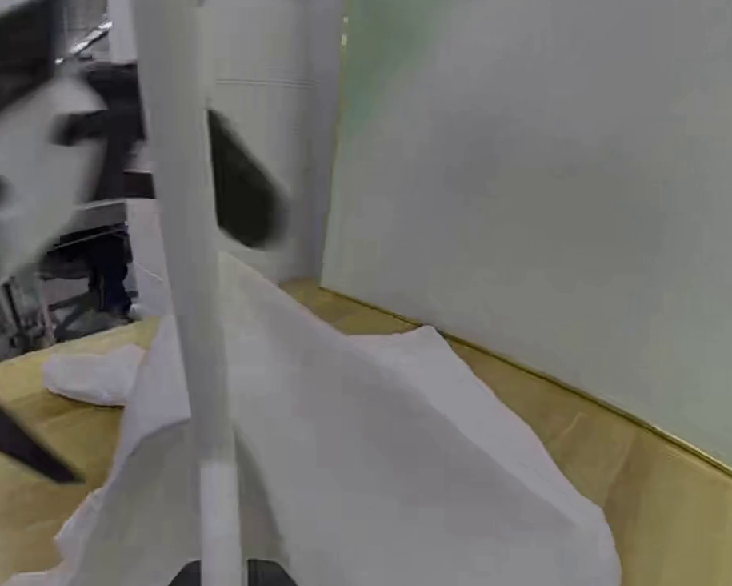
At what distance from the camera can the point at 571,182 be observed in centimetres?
52.4

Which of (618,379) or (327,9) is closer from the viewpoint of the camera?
(618,379)

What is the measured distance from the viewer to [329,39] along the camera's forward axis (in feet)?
2.314

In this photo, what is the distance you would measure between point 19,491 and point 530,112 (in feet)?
2.245

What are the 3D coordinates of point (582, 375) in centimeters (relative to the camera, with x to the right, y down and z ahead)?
(27.5, 9.1, 53.6)

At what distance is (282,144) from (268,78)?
0.114 meters

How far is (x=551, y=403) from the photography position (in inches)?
20.19

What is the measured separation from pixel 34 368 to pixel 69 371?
8.4cm

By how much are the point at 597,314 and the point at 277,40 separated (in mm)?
607

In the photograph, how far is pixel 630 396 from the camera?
0.498 metres

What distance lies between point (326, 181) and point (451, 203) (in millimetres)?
240

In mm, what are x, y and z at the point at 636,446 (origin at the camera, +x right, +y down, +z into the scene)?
(315, 151, 447)

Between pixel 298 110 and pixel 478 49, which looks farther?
pixel 298 110

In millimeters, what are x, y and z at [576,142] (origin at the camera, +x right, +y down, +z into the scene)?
(261, -184, 513)

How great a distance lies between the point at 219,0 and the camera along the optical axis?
578 mm

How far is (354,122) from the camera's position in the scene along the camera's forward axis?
2.315 ft

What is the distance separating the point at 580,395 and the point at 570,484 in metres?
0.189

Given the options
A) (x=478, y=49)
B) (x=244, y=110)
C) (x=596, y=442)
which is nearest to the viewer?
(x=596, y=442)

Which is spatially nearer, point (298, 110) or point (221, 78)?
point (221, 78)

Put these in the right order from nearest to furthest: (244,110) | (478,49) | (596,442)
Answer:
(596,442)
(478,49)
(244,110)

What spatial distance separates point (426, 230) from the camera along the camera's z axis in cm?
65.6

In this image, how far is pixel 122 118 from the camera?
0.436 feet

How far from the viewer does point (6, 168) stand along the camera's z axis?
10.0 cm
